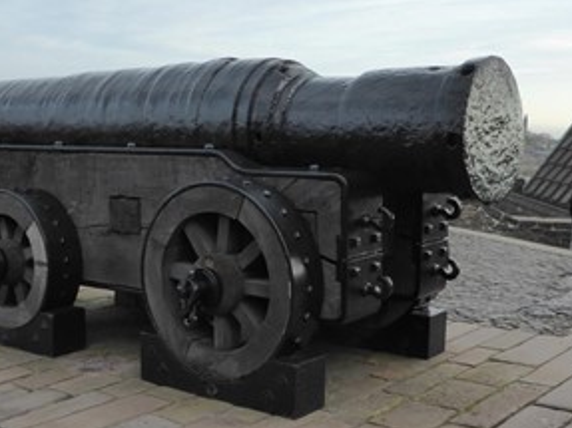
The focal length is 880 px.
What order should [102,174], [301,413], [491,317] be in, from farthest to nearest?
[491,317]
[102,174]
[301,413]

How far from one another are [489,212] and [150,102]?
12.4 metres

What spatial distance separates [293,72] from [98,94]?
119 cm

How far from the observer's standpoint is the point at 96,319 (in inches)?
225

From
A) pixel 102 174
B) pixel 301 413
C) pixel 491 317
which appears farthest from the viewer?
pixel 491 317

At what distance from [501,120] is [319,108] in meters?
0.82

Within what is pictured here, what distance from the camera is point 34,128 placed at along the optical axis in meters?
5.14

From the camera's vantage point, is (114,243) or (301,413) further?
(114,243)

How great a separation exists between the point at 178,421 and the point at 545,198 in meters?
18.8

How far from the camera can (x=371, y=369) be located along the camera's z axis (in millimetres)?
4604

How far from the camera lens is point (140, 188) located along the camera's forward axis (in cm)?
447

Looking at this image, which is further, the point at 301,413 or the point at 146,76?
the point at 146,76

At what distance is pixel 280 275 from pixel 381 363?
127 cm

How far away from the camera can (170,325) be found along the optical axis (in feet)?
13.7

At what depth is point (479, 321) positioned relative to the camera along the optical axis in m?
5.83

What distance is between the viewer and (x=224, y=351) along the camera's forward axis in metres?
3.98

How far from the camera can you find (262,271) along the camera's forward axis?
12.9 feet

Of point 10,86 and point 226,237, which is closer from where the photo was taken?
point 226,237

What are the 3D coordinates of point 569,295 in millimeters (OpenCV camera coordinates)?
(2193, 633, 6729)

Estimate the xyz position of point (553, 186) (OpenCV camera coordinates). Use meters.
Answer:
(6.64, -0.69, 21.63)

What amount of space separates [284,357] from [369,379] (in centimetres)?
73

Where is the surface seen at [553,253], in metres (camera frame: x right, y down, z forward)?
(3.02, 0.45, 9.82)

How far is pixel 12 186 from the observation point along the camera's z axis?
5.11 meters
